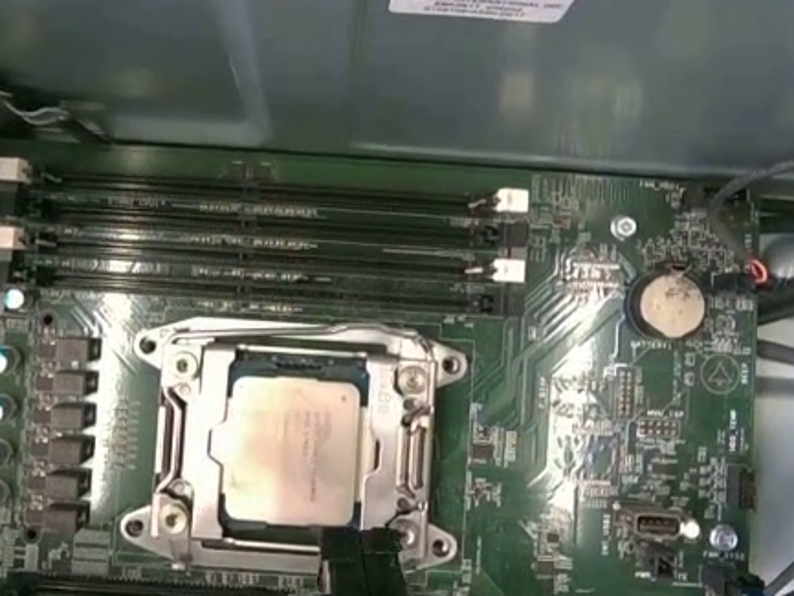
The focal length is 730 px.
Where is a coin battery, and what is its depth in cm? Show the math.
Position in the image: (668, 303)
Edges: (628, 305), (706, 305)
Size in pixels = 706 - 628 = 78 px
True size ≈ 2.3 cm
Depth = focal length · true size / size in pixels = 730 · 2.3 / 78 = 21.5 cm
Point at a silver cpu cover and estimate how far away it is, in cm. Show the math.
Position in the image: (413, 439)
Edges: (156, 439), (432, 455)
Size in pixels = √((432 - 156)² + (455 - 439)²) = 276 px
True size ≈ 8.3 cm
Depth = focal length · true size / size in pixels = 730 · 8.3 / 276 = 22.0 cm
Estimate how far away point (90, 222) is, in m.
0.226
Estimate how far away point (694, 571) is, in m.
0.223
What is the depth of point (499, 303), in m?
0.211
